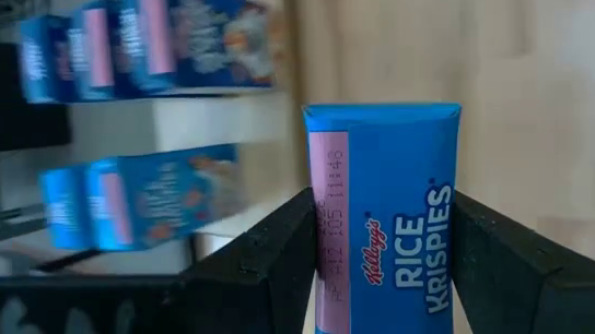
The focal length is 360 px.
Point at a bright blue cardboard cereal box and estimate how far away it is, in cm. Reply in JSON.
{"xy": [382, 146], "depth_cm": 8.5}
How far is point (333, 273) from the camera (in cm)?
9.0
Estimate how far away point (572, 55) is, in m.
0.26
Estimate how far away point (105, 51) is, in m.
0.25
